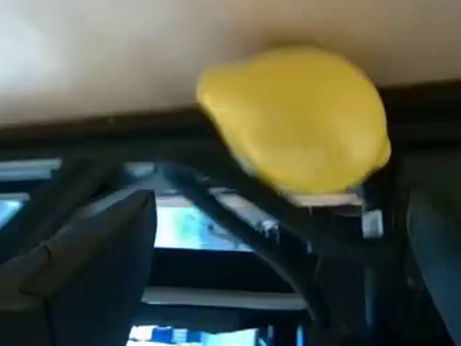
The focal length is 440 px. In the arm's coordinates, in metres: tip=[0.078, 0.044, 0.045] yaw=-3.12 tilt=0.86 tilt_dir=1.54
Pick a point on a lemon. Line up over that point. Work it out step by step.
Lemon: at (294, 119)
Going straight down, the gripper lands at: (285, 81)
Gap right in the image ≈ 0.004 m
Gap up in the image ≈ -0.005 m
Image right, in the arm's axes = (cos(yaw), sin(yaw)) = (cos(-3.12), sin(-3.12)) = (-1.000, -0.022)
Image up, in the arm's axes = (-sin(yaw), cos(yaw)) = (0.022, -1.000)
Move = gap right × image right + gap up × image up = 0.004 × (-1.000, -0.022) + (-0.005) × (0.022, -1.000) = (-0.004, 0.005) m
New position = tip + move = (0.078, 0.044) + (-0.004, 0.005) = (0.074, 0.049) m
Distance to move = √((-0.004)² + 0.005²) = 0.006 m
Lined up before moving (within 0.02 m)? 0.006 < 0.02, so yes
